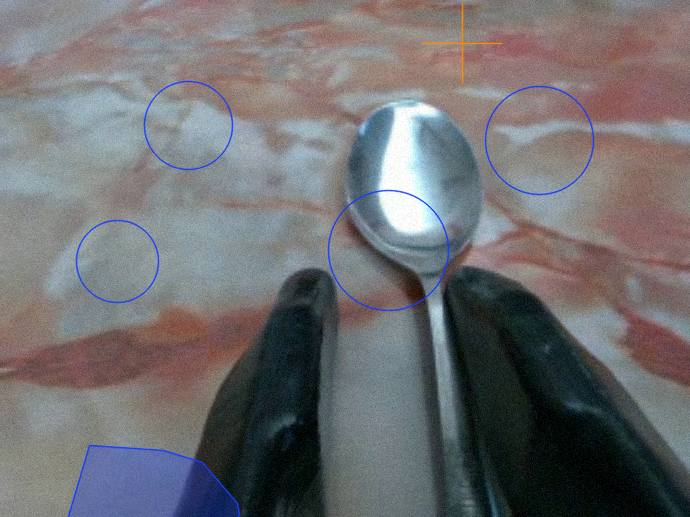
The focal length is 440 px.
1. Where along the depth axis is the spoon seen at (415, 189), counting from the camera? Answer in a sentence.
In camera coordinates, the spoon seen at (415, 189) has a depth of 13.5 centimeters.
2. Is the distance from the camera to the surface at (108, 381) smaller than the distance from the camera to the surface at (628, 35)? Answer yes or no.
yes
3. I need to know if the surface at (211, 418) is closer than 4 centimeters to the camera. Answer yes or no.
no
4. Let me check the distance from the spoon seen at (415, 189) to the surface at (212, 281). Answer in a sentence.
From the spoon seen at (415, 189) to the surface at (212, 281) it is 6.7 centimeters.
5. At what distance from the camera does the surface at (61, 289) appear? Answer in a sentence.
From where the picture was taken, the surface at (61, 289) is about 12.6 centimeters away.
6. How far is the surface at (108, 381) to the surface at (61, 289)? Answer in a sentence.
The distance from the surface at (108, 381) to the surface at (61, 289) is 3.7 centimeters.
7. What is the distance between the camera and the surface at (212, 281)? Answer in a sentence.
The surface at (212, 281) has a depth from the camera of 12.5 centimeters.
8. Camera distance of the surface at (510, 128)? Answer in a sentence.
In this image, the depth of the surface at (510, 128) is roughly 16.3 centimeters.
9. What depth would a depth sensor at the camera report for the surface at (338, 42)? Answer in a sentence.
In camera coordinates, the surface at (338, 42) has a depth of 21.6 centimeters.
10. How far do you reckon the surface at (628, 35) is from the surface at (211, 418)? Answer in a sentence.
In the real scene, the surface at (628, 35) and the surface at (211, 418) are separated by 24.6 centimeters, point to point.
